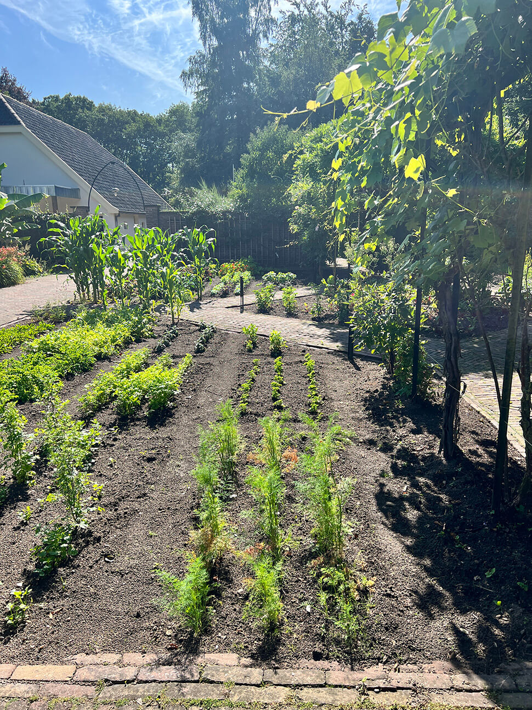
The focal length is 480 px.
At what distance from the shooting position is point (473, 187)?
9.87 ft

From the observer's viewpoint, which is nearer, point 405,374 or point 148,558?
point 148,558

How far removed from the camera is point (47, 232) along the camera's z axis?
1950 cm

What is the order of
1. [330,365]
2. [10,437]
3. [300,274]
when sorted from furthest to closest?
[300,274], [330,365], [10,437]

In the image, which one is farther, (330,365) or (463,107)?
(330,365)

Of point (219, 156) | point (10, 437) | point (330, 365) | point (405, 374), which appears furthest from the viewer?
point (219, 156)

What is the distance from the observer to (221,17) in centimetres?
3519

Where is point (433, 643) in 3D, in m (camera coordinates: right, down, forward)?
(0.87, 1.49, 2.48)

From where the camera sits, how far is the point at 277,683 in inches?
89.4

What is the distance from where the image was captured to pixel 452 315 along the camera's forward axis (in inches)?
164

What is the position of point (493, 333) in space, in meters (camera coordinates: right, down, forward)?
(4.29, -0.40, 9.01)

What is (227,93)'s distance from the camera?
3788 cm

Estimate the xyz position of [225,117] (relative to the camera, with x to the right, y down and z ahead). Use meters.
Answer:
(-3.28, -19.30, 38.88)

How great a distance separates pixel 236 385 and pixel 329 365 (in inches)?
67.2

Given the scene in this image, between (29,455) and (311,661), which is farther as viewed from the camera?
(29,455)

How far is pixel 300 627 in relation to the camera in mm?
2584

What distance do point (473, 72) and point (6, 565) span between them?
415 cm

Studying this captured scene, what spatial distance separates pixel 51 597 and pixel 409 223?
3.41 meters

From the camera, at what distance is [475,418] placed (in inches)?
203

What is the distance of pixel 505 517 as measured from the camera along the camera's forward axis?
130 inches

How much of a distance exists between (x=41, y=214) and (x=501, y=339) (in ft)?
62.0

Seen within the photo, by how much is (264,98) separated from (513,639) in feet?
137

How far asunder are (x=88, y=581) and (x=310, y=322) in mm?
8168
